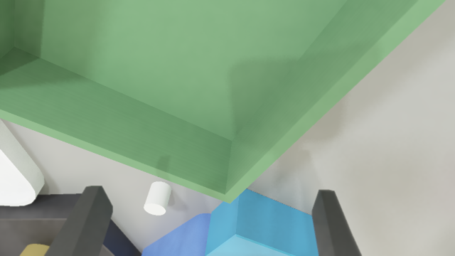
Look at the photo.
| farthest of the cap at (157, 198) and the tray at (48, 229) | the tray |
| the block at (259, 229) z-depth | 24.5 centimetres |
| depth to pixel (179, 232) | 31.9 centimetres |
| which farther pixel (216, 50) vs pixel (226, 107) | pixel (226, 107) |
